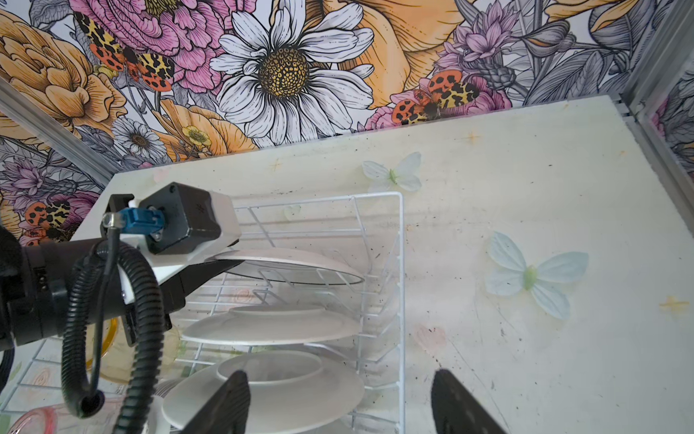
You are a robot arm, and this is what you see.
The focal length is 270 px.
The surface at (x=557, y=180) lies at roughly 0.38m from the camera.
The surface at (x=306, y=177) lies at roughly 0.52m from the camera.
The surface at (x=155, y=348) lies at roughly 0.10m from the camera.
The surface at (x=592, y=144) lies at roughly 0.40m from the camera.
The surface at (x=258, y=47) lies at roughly 0.47m from the camera.
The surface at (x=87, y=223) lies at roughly 0.64m from the camera.
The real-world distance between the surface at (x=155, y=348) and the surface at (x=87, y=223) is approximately 0.79m.
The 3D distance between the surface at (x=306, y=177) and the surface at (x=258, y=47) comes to 0.22m.
